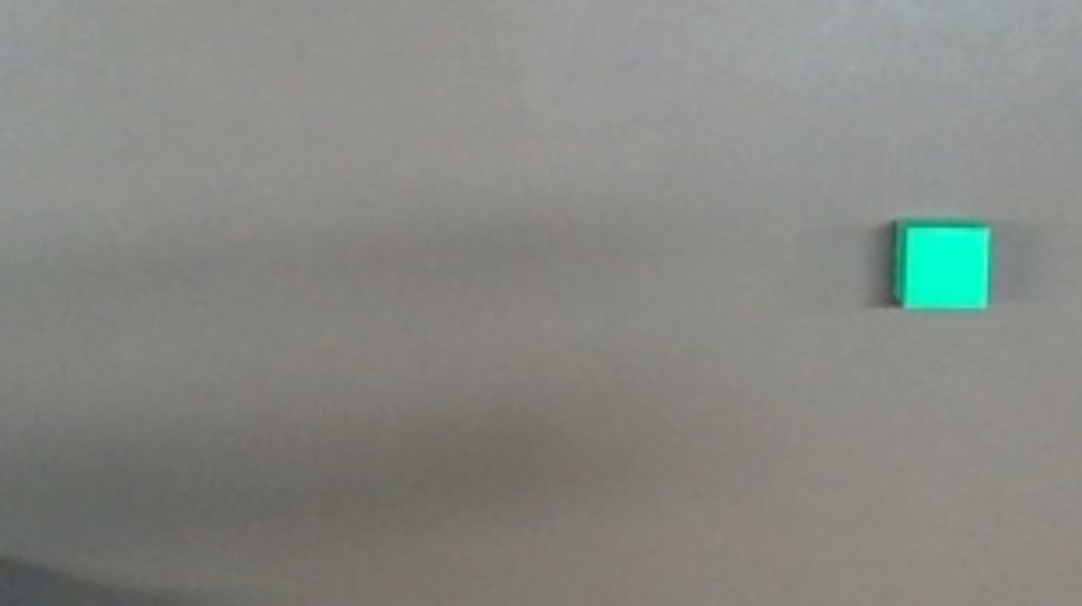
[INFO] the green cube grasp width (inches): 1.6
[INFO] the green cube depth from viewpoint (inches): 22.8
